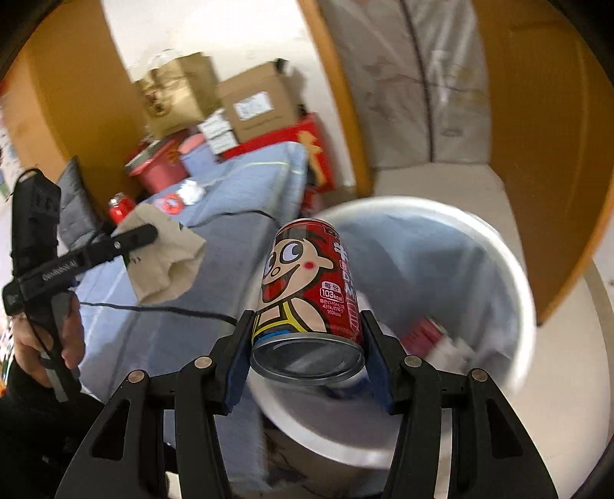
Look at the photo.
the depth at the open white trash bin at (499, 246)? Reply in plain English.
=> The camera is 16.0 centimetres from the open white trash bin at (499, 246).
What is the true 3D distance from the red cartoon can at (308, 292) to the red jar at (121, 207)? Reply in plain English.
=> I'd say 69.2 centimetres.
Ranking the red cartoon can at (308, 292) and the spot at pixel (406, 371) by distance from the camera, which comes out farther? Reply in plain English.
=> the red cartoon can at (308, 292)
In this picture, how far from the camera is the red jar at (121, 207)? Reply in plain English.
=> The camera is 51.5 centimetres from the red jar at (121, 207).
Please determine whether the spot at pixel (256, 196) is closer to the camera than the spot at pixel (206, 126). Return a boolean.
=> True
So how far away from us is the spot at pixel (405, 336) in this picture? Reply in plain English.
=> I'd say 24.4 centimetres.
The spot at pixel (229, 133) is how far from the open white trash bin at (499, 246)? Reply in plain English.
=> Roughly 93.5 centimetres in a straight line.
